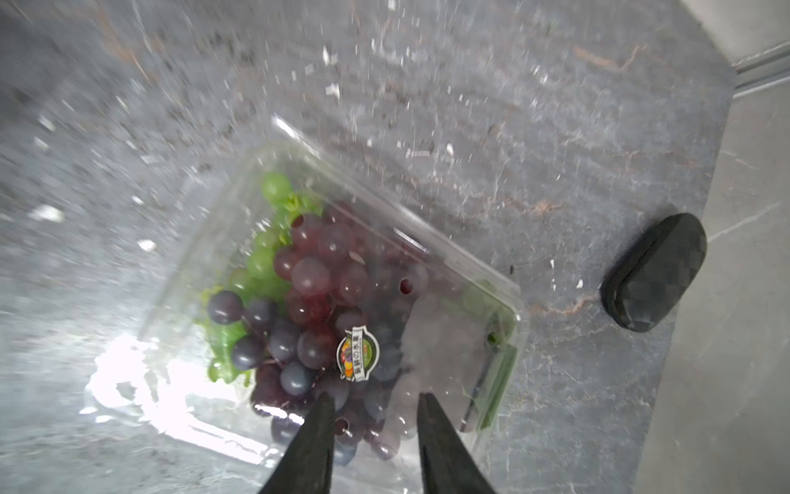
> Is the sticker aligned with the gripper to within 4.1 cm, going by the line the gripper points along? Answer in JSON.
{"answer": true}
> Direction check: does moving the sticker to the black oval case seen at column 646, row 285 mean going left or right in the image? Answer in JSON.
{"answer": "right"}
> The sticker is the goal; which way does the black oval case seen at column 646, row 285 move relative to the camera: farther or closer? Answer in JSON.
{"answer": "closer"}
